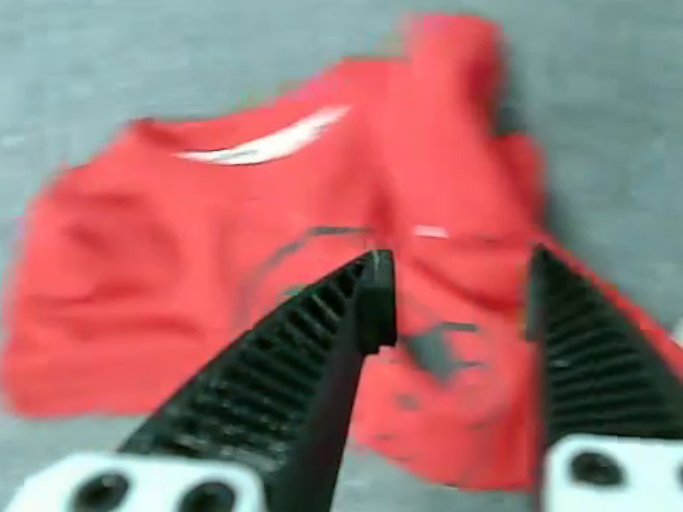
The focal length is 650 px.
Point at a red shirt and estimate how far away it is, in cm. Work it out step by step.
Location: (164, 244)
Endpoints: (389, 457), (461, 18)
Size in the image = sqrt((461 - 389)^2 + (457 - 18)^2) = 445 px
Actual size ≈ 21.1 cm
Distance = focal length * actual size / size in the image = 650 * 21.1 / 445 = 30.8 cm
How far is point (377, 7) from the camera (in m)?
0.36
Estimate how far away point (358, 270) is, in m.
0.13
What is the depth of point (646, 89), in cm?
34.1
